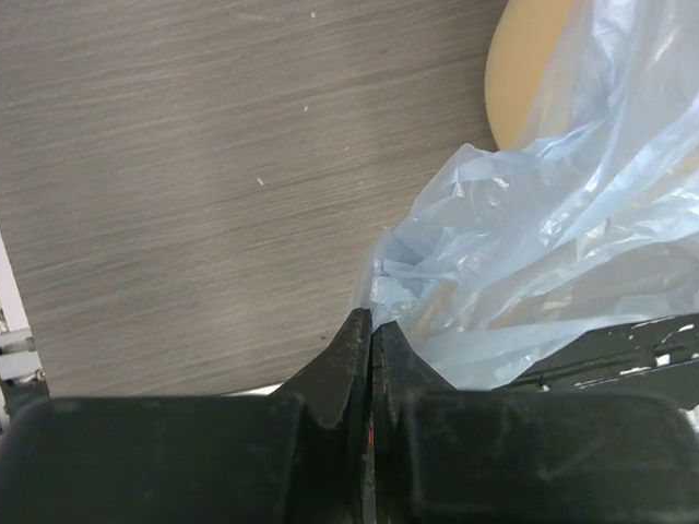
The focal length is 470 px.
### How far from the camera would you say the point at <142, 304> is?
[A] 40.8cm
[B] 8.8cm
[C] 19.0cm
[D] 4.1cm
[A] 40.8cm

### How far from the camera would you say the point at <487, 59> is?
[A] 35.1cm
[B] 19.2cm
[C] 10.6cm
[A] 35.1cm

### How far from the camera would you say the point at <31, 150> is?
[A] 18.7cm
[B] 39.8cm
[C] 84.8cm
[B] 39.8cm

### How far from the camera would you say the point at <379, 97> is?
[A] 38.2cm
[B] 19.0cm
[A] 38.2cm

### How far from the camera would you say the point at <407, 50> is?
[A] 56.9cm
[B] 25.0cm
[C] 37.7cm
[C] 37.7cm

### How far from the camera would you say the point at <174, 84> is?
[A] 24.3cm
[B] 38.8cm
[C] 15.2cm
[B] 38.8cm

